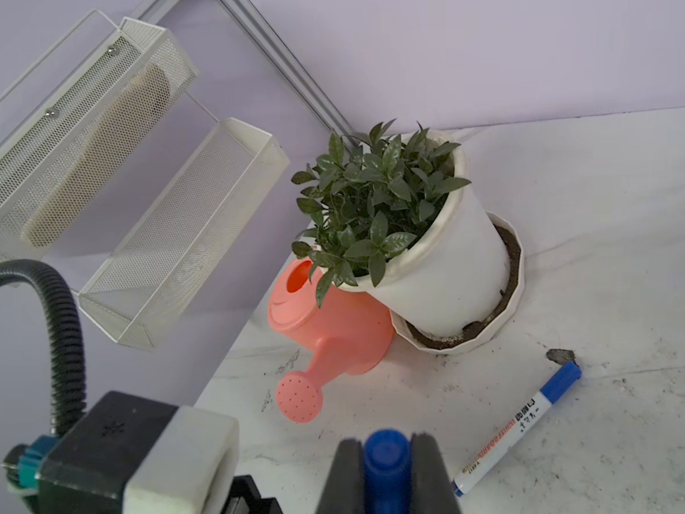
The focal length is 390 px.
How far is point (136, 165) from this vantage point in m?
0.620

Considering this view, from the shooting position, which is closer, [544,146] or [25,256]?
[544,146]

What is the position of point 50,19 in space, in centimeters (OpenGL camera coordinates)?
(-37.4, 28.9, -53.6)

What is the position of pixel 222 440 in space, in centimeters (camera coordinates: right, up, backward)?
(-3.6, -5.3, -12.9)

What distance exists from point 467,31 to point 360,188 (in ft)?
0.857

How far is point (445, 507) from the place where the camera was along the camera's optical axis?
7.1cm

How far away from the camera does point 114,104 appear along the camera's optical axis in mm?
469

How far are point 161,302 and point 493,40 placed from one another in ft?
1.670

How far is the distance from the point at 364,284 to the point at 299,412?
4.96 inches

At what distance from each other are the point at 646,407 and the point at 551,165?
25.8cm

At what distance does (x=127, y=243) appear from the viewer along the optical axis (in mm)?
618

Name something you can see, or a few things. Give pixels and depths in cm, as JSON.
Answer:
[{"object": "capped blue pen", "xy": [519, 427], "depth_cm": 30.1}, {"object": "blue pen cap", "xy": [386, 475], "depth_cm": 8.5}, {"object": "potted plant", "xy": [401, 235], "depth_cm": 26.9}]

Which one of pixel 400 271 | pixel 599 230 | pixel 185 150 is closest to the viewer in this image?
pixel 400 271

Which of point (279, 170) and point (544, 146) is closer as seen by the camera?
point (544, 146)

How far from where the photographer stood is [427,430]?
369mm

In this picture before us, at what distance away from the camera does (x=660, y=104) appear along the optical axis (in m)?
0.357

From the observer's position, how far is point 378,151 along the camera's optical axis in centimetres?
33.3

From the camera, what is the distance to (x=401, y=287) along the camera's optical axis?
324mm
